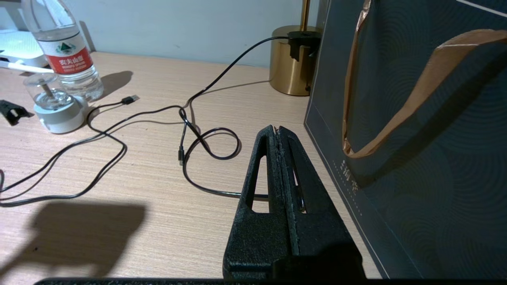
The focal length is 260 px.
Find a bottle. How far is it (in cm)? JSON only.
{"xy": [50, 21], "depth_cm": 38.0}
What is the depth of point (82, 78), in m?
0.441
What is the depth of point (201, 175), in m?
0.353
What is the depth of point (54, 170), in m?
0.353
